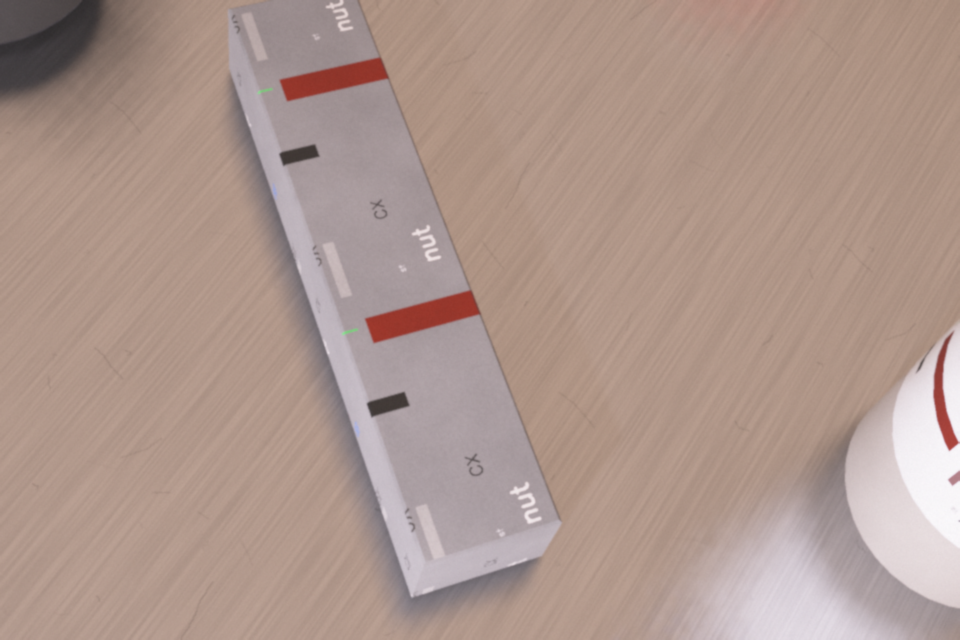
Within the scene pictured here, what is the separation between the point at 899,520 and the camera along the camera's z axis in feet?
1.485

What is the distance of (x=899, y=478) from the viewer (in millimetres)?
445

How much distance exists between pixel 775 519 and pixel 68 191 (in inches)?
9.63

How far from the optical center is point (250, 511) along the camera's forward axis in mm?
454

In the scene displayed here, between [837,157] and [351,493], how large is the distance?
0.686ft

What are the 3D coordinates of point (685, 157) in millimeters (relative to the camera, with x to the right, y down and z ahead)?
(70, -56, 527)

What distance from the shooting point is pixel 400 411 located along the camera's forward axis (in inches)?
17.17

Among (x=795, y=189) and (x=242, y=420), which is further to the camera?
(x=795, y=189)

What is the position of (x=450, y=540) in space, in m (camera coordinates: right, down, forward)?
(-0.008, 0.060, 0.422)

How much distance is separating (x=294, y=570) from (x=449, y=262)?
10.1 cm

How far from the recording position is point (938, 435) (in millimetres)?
419

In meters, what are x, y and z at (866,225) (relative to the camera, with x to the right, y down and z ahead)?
(0.132, -0.032, 0.525)

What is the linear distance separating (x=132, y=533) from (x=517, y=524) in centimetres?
11.3

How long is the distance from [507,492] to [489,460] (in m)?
0.010

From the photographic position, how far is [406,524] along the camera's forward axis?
16.79 inches

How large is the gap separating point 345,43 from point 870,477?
210 millimetres

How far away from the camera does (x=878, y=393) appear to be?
49.9 centimetres

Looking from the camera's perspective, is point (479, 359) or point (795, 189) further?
point (795, 189)

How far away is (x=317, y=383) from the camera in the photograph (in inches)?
18.64

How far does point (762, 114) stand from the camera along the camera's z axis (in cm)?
53.9
